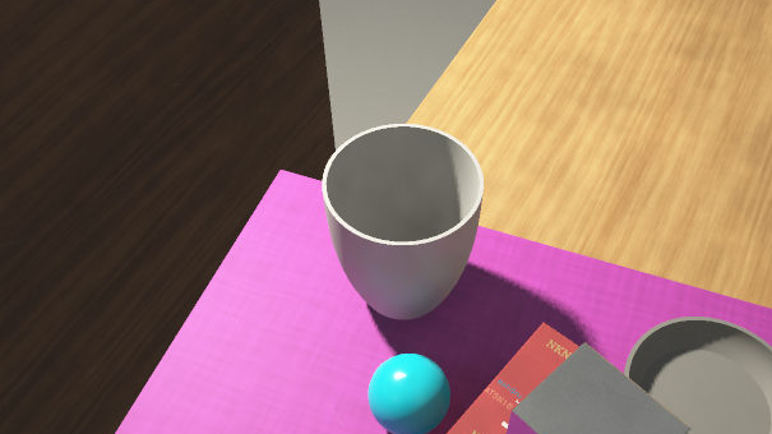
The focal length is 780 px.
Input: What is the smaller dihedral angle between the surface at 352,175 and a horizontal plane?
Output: 87°
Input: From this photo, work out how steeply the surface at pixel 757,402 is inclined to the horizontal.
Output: 0°
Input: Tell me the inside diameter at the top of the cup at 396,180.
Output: 8 centimetres
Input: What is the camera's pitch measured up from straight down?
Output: 39°
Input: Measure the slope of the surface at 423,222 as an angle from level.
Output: 75°
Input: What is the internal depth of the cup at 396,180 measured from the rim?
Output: 9 centimetres
